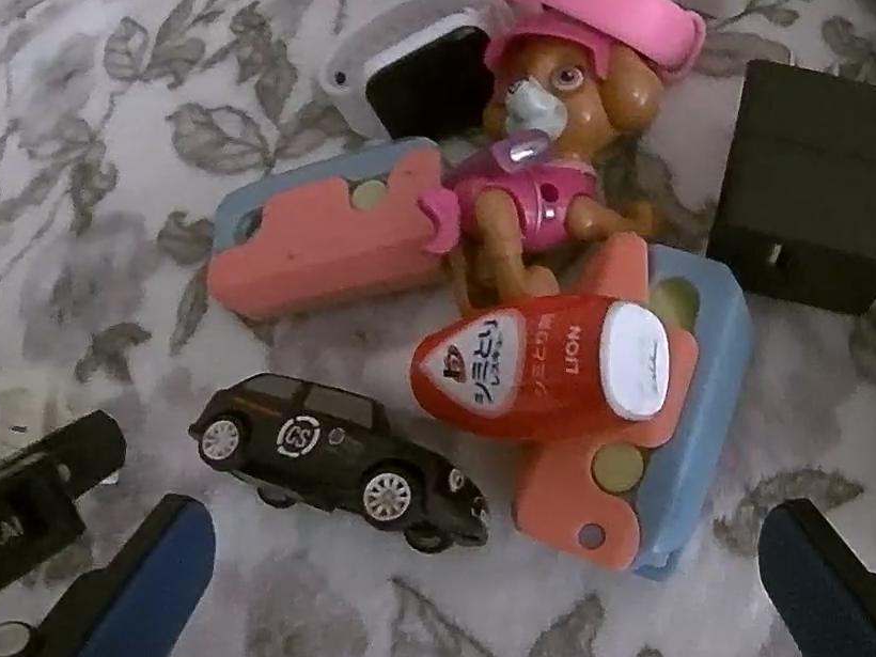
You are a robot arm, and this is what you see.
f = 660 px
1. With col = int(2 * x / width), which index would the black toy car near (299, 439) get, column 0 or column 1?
column 0
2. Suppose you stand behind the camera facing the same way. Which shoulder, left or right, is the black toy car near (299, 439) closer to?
left
